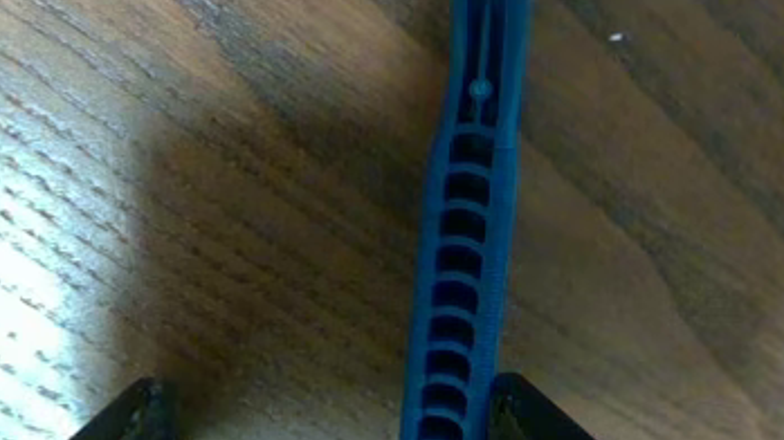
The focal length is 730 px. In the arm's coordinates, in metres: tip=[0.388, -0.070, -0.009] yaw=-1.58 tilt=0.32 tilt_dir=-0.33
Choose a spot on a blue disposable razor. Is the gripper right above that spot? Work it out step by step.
Blue disposable razor: at (477, 135)
Where the gripper would land: (300, 397)
Gap right in the picture ≈ 0.021 m
Gap up in the picture ≈ 0.037 m
Picture right, in the arm's axes = (cos(yaw), sin(yaw)) = (cos(-1.58), sin(-1.58)) = (-0.009, -1.000)
Picture up, in the arm's axes = (-sin(yaw), cos(yaw)) = (1.000, -0.009)
Move = gap right · picture right + gap up · picture up = 0.021 · (-0.009, -1.000) + 0.037 · (1.000, -0.009) = (0.037, -0.021) m
Goal = tip + move = (0.388, -0.070) + (0.037, -0.021) = (0.425, -0.091) m
Length of the move = √(0.037² + (-0.021)²) = 0.043 m
Lined up (within 0.02 m)? 0.043 ≥ 0.02, so no
